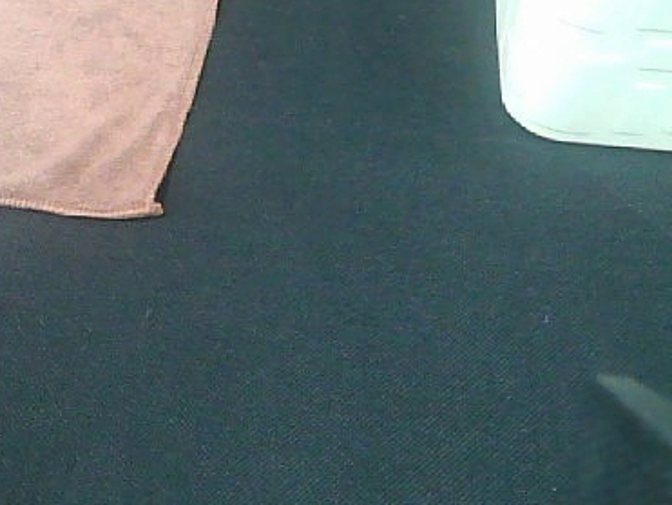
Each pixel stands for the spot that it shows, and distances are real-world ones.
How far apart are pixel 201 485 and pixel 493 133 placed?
0.237 m

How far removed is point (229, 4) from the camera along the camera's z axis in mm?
523

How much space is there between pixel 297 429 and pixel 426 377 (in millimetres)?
60

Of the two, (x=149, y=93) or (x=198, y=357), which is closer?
(x=198, y=357)

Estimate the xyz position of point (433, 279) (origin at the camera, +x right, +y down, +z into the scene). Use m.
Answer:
(0.044, 0.012, 0.420)

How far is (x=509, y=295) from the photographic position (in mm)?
418

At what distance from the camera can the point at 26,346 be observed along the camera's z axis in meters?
0.385

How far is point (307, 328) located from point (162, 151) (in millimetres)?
126

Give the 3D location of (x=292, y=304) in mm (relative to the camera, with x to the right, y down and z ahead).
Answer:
(-20, 24, 407)

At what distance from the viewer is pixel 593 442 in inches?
4.61

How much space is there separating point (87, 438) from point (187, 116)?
0.182 meters

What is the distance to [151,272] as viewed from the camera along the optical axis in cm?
41.2

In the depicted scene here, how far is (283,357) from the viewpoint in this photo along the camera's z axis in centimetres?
39.1

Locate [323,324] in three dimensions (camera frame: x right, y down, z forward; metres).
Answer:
(-0.006, 0.032, 0.402)

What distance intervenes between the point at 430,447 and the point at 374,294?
0.075 meters

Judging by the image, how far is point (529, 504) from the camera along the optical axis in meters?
0.362

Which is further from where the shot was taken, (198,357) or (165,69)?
(165,69)

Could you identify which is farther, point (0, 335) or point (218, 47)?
point (218, 47)

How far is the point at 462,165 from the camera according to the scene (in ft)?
1.518

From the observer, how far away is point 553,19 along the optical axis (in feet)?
1.351

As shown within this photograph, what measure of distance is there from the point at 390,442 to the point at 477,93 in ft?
0.687
